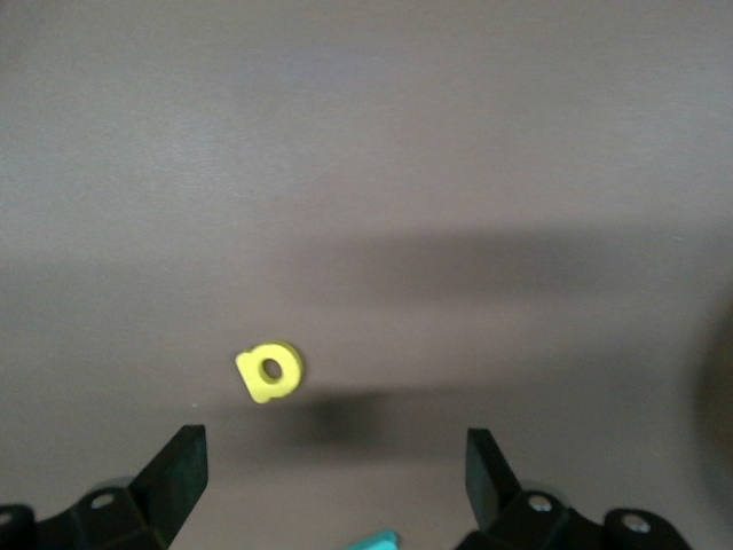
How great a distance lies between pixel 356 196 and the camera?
0.185 m

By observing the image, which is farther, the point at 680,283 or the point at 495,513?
the point at 680,283

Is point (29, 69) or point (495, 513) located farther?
point (29, 69)

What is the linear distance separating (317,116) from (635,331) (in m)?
0.163

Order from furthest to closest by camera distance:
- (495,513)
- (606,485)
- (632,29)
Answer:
(606,485)
(632,29)
(495,513)

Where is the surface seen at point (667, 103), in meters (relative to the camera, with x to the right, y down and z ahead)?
(0.119, -0.069, 0.176)

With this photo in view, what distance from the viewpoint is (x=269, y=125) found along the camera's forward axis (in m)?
0.181

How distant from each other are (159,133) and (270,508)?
0.579 feet

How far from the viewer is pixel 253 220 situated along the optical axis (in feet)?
0.616

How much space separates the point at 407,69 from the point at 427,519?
20.0cm

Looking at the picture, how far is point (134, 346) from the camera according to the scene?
0.198 meters

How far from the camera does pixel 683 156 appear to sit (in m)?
0.179

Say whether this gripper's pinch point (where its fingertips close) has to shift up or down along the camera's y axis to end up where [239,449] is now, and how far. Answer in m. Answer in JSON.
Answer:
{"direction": "down", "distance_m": 0.021}

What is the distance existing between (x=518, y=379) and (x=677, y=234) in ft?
0.295

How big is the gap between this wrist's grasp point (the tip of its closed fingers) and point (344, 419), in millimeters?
38

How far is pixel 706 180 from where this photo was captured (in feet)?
0.590

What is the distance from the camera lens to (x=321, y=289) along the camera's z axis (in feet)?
0.630

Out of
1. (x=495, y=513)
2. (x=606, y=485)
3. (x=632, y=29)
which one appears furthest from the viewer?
(x=606, y=485)

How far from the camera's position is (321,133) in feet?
0.595

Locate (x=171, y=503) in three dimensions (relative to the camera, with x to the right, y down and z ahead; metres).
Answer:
(-0.055, 0.063, 0.123)

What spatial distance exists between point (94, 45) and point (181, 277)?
0.100 meters

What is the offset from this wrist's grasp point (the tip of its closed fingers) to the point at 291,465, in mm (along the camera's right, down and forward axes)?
(-26, 28, 42)

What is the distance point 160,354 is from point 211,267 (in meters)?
0.047

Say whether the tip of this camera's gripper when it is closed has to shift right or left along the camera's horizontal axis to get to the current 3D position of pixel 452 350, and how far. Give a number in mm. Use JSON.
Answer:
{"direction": "right", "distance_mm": 47}

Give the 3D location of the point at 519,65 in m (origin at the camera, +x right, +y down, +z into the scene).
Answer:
(0.060, -0.084, 0.175)

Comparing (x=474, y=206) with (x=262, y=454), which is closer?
(x=474, y=206)

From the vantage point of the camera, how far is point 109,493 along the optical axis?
4.28 inches
